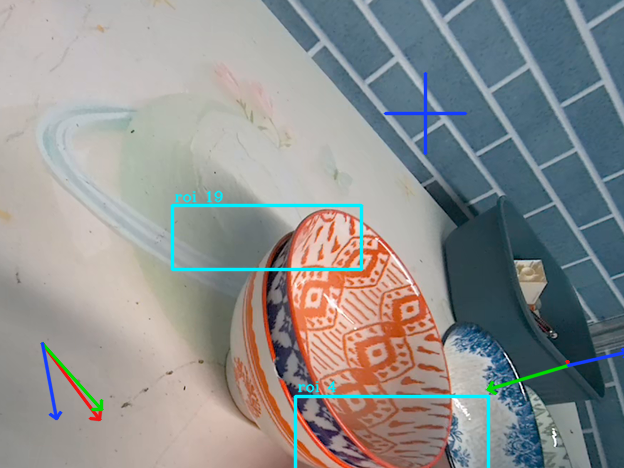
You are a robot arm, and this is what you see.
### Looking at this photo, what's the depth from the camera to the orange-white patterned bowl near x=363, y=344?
0.278 m

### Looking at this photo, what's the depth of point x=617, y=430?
0.788 m

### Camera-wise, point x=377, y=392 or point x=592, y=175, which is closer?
Point x=377, y=392

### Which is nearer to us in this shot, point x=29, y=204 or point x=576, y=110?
Point x=29, y=204

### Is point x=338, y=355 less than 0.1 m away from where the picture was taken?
No

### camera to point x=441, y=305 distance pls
0.536 m

